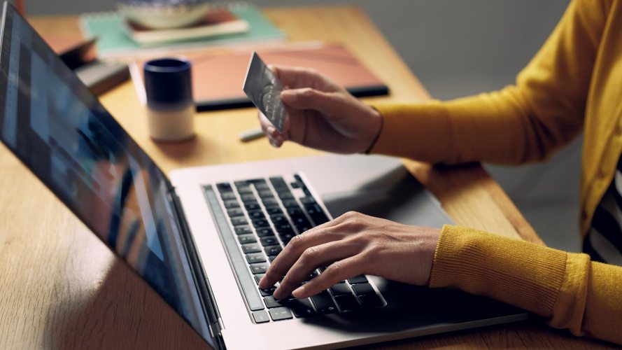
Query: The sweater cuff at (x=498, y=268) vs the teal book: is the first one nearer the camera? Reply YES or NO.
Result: YES.
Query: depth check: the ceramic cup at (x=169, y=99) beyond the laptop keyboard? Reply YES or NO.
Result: YES.
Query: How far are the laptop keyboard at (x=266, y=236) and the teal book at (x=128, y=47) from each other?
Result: Approximately 609 mm.
